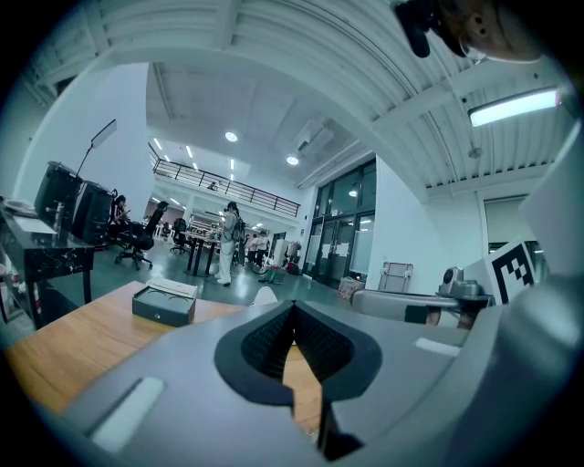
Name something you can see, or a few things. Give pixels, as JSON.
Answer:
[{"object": "dark box", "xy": [164, 304]}]

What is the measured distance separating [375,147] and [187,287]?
2.24m

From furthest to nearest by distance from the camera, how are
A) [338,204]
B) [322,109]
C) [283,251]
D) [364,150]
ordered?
1. [283,251]
2. [338,204]
3. [364,150]
4. [322,109]

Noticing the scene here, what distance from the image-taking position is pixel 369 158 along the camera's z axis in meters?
3.97

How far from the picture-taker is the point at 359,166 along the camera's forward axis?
437.1 cm

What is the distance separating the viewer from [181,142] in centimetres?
495.6

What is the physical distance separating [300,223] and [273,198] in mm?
1826

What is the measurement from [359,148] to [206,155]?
662.1 cm

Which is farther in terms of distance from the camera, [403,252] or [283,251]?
[283,251]

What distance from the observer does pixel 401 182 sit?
258.6cm

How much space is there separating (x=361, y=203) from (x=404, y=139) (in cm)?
291.9

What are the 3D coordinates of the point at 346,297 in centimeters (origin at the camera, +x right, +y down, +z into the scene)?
(136.8, 161.0, 305.4)

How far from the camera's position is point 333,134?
4212 millimetres

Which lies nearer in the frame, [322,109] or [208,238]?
[322,109]

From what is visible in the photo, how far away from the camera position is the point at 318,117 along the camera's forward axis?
379.8cm

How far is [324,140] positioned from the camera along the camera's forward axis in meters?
4.32

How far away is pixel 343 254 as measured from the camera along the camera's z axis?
4.18 metres

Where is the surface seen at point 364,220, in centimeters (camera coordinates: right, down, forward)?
(224.1, -37.1, 386.2)
